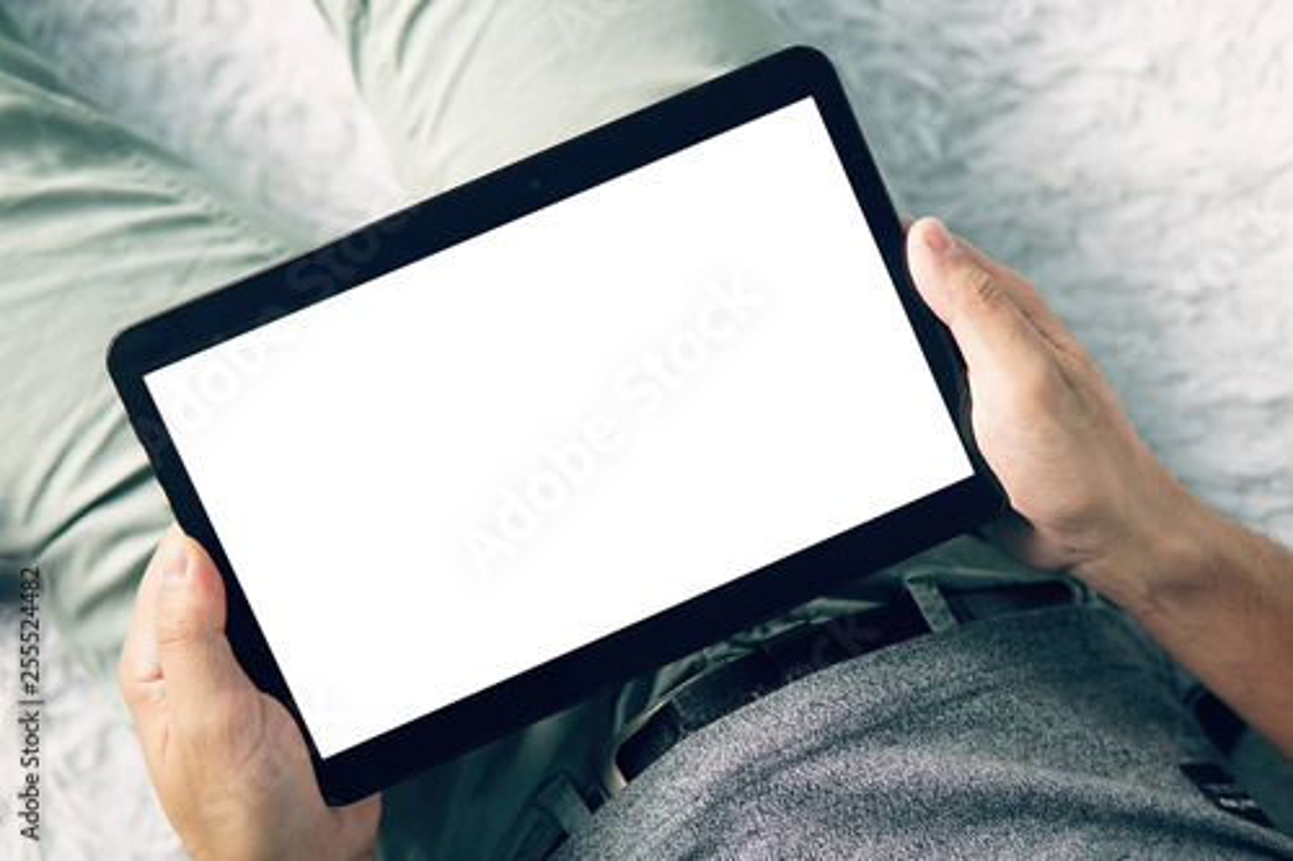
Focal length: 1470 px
- the tablet at (559, 422) depth value (mm): 476
- the tablet at (559, 422) max extent (mm): 240
